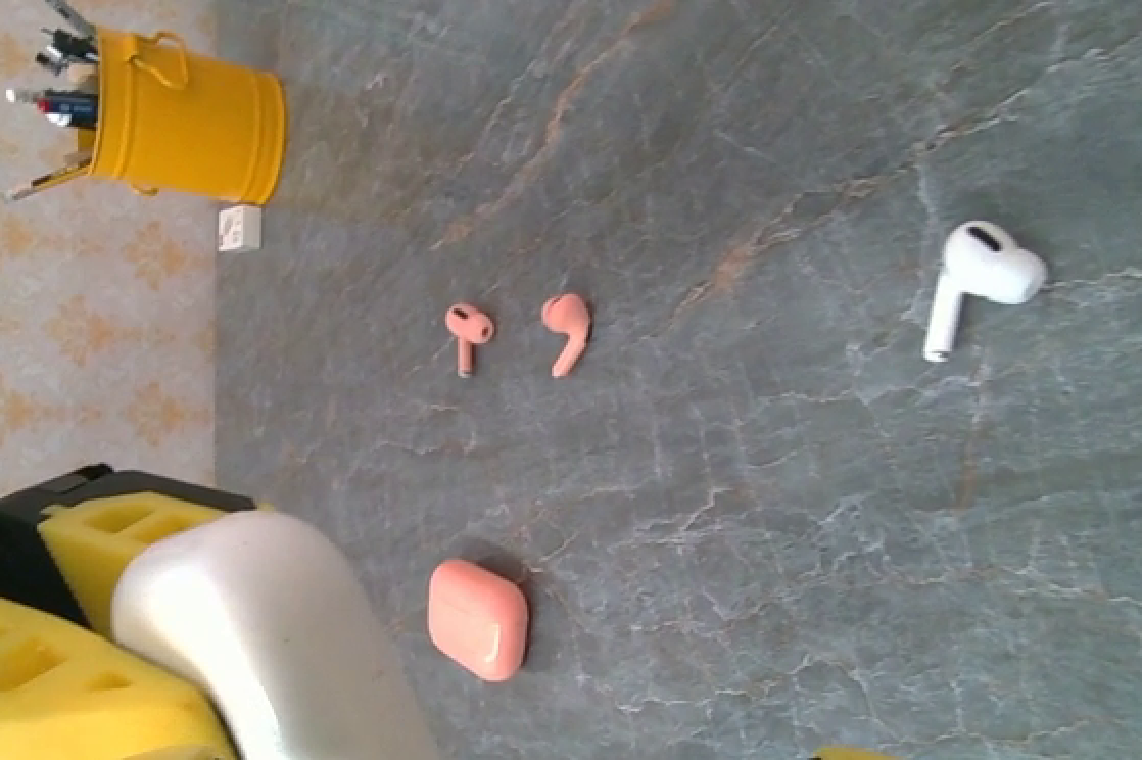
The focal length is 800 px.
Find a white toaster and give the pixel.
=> The camera can't see the white toaster from here.
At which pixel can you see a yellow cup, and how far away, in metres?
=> (186, 123), 0.506 meters
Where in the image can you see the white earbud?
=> (977, 276)
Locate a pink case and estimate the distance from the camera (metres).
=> (479, 618), 0.339 meters
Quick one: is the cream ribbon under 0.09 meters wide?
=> I can't spot any cream ribbon.
